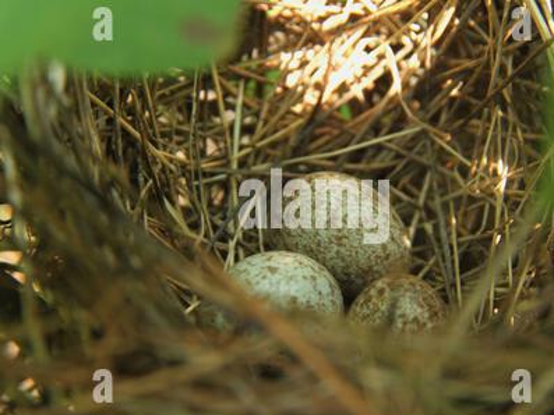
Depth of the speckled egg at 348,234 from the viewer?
Its depth is about 0.188 metres.
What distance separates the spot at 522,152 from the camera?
About 0.193 metres.
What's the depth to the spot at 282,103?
It's 0.211 metres away.
